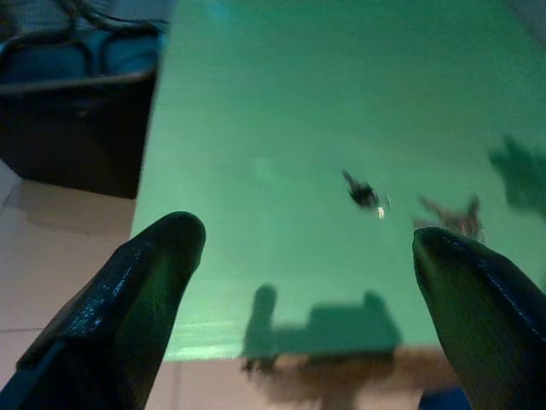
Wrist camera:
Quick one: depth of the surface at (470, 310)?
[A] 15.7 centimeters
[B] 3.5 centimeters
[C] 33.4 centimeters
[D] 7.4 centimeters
[D]
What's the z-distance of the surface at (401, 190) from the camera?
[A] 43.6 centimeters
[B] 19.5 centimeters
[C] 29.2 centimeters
[C]
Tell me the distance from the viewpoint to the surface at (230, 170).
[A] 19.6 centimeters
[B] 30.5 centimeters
[B]
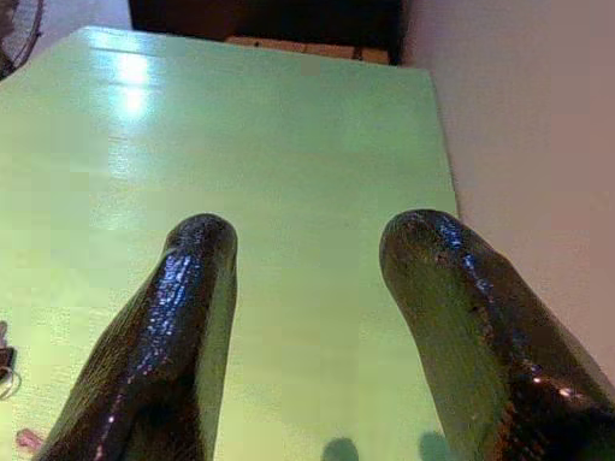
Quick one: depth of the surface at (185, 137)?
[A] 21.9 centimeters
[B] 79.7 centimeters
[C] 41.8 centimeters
[C]
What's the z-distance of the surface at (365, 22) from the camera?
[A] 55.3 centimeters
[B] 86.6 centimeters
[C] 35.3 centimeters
[B]
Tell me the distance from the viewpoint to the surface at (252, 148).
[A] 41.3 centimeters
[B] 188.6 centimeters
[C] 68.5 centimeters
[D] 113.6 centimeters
[A]
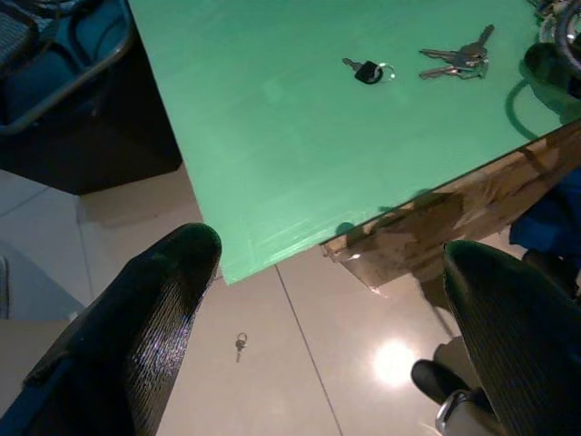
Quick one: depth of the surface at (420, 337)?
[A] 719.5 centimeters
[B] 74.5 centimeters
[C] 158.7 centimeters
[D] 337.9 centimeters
[B]
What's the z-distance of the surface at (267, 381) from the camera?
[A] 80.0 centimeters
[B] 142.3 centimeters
[A]
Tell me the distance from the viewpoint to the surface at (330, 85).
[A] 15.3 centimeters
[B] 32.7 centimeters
[B]
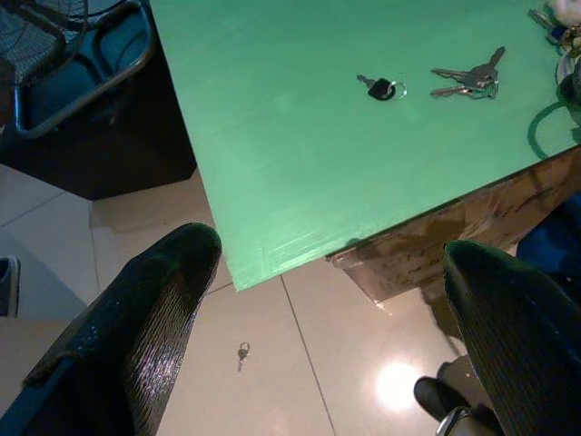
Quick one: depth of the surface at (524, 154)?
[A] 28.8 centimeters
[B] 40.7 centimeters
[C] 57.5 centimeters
[A]
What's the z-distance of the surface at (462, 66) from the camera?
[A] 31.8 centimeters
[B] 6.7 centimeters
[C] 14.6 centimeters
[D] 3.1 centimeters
[A]
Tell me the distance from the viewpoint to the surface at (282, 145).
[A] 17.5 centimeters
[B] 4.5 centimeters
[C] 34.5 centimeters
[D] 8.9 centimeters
[C]
